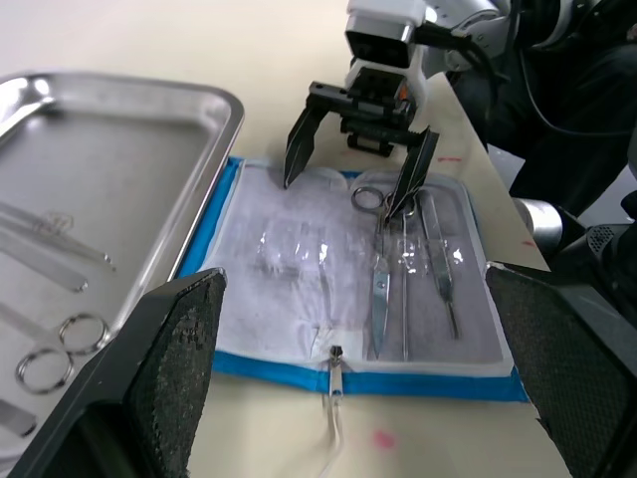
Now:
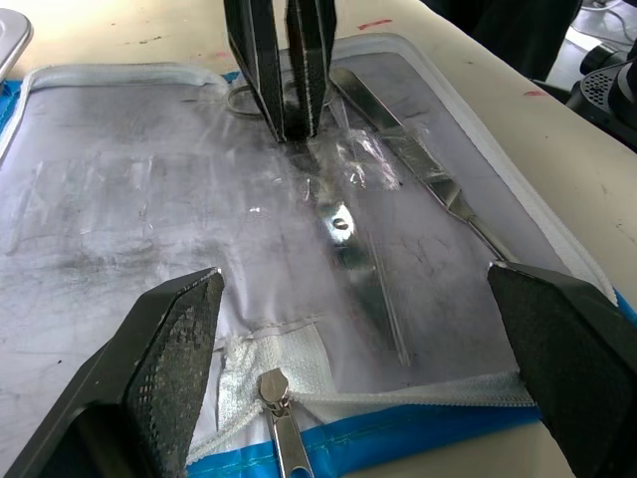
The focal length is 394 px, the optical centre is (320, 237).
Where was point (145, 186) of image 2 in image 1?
[298, 238]
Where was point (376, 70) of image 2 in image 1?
[438, 200]
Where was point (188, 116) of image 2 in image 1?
[325, 202]
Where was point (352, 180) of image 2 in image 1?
[400, 264]
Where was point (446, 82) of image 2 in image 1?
[476, 220]
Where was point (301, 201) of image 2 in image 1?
[371, 268]
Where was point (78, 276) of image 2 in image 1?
[261, 273]
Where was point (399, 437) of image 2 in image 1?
[385, 382]
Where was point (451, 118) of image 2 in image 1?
[469, 244]
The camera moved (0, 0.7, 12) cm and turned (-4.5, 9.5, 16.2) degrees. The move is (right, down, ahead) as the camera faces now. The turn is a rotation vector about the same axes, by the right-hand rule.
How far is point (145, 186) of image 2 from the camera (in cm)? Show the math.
In image 1: (298, 238)
Lens distortion: small
Corrected for the turn = (298, 238) rotated by (4.5, -9.5, -16.2) degrees = (229, 223)
Parallax in x = 229 - 145 = 84 px
Pixels from centre = 229 - 320 = -91 px
Depth = (focal length * move right - pixels from centre * move ahead) / parallax = (394 * 0 - (-91) * 12) / 84 = (0 - (-1092)) / 84 = 1092 / 84 = 13.0 cm
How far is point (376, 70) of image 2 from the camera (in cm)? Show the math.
In image 1: (438, 200)
Lens distortion: small
Corrected for the turn = (438, 200) rotated by (4.5, -9.5, -16.2) degrees = (353, 149)
Parallax in y = 149 - 70 = 79 px
Pixels from centre = 149 - 237 = -88 px
Depth = (focal length * move down - pixels from centre * move ahead) / parallax = (394 * 0.7 - (-88) * 12) / 79 = (275.8 - (-1056)) / 79 = 1331.8 / 79 = 16.9 cm
